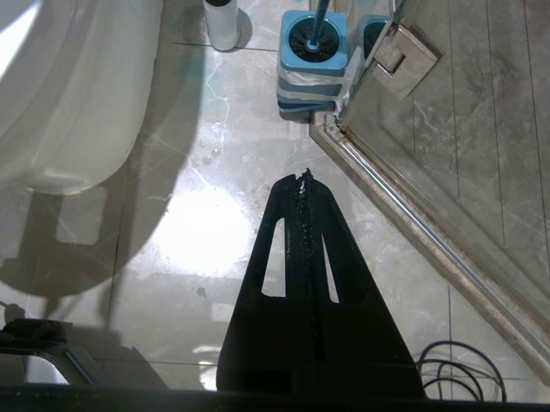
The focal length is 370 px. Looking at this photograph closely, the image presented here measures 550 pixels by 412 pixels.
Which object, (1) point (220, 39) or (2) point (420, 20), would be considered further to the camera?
(1) point (220, 39)

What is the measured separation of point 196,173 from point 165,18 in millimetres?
332

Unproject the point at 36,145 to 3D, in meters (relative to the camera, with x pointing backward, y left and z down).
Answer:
(-0.374, 0.243, -0.062)

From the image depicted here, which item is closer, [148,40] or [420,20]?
[420,20]

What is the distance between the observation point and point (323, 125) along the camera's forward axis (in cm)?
67.9

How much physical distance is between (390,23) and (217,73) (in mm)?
397

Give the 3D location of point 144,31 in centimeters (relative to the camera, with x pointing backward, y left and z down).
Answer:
(-66.7, 23.5, -31.6)

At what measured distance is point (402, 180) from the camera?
0.620m

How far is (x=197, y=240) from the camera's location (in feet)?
2.135

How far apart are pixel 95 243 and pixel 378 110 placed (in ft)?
1.680

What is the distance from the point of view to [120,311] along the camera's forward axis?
24.27 inches

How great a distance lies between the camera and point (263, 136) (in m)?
0.700

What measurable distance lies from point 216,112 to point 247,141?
0.274ft

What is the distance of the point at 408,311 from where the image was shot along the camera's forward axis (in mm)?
643

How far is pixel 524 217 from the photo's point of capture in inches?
18.92

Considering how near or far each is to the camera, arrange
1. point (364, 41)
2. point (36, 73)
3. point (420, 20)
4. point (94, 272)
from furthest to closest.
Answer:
point (94, 272)
point (364, 41)
point (420, 20)
point (36, 73)

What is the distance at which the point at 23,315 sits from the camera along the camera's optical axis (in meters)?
0.605
